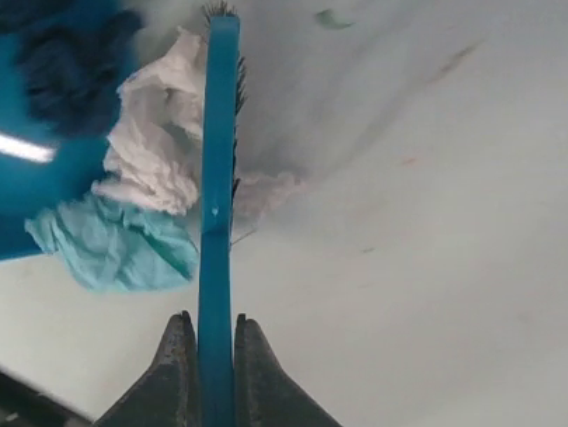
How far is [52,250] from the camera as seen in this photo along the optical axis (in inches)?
9.89

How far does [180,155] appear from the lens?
0.739 feet

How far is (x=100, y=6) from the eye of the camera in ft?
0.704

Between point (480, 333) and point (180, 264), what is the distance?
5.68 inches

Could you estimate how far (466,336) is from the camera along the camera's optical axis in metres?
0.289

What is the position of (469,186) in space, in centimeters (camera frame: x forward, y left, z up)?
(25.1, -7.3, 1.0)

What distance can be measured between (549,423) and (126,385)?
22.2 cm

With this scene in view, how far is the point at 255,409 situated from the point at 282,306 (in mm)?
202

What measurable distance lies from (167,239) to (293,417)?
170mm

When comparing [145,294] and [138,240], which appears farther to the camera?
[145,294]

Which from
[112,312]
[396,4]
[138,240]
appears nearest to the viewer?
[396,4]

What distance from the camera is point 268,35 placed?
0.738ft

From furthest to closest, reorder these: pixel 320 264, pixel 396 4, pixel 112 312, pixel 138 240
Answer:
pixel 112 312, pixel 320 264, pixel 138 240, pixel 396 4

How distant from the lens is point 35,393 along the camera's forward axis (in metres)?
0.331

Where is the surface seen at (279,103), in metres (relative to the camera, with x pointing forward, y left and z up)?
(0.238, 0.002, 0.042)

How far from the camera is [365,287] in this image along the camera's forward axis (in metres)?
0.279

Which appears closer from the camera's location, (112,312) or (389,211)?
(389,211)

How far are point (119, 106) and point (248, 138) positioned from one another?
53 millimetres

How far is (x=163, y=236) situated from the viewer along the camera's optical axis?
24.4cm

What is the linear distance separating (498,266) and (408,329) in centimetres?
5.0

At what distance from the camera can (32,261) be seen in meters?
0.282

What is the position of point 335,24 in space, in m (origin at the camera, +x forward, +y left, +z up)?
(0.222, -0.018, 0.066)

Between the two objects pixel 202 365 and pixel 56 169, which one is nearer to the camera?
pixel 202 365
